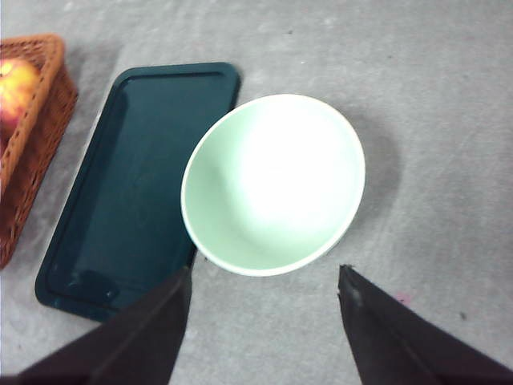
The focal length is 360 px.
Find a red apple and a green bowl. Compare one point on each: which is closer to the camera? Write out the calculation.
Red apple: pixel (18, 74), depth ~ 38.7 cm
Green bowl: pixel (273, 184), depth ~ 31.8 cm
Comparison: 31.8 < 38.7
Closer: green bowl
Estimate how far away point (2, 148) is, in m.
0.42
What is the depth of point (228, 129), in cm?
30.3
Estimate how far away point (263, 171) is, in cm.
32.7
